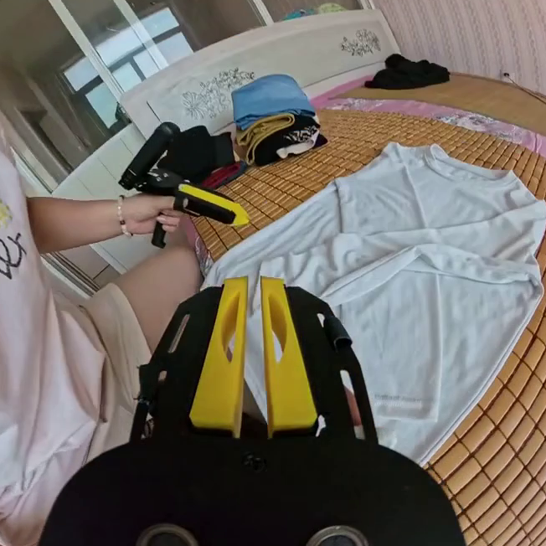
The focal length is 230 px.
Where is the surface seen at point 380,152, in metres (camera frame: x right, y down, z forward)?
(0.251, -0.275, 0.473)

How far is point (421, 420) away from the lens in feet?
0.522

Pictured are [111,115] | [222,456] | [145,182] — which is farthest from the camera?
[111,115]

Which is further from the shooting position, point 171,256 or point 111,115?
point 111,115

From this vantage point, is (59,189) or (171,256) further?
(59,189)

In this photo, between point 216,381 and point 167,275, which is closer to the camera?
point 216,381

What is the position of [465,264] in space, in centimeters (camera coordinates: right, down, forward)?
(24.5, -1.3, 24.4)

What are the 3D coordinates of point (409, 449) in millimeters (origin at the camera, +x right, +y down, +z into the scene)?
(121, 148, 148)

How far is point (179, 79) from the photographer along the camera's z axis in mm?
748

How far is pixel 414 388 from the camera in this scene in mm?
182

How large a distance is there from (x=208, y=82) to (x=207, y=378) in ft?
3.784

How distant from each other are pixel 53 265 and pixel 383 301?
1529 millimetres

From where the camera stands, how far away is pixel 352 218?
14.40 inches

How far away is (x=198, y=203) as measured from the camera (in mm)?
300

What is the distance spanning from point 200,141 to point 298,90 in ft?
1.134

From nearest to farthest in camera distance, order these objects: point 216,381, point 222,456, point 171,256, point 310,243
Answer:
point 222,456 → point 216,381 → point 310,243 → point 171,256

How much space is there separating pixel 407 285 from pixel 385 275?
3.0 cm

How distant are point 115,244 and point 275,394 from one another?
1397 mm

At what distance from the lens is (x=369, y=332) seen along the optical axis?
240mm

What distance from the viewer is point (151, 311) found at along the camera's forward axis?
373mm

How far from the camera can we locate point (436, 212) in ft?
1.041

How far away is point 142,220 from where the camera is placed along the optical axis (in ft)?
1.030

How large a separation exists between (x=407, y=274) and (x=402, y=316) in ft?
0.189
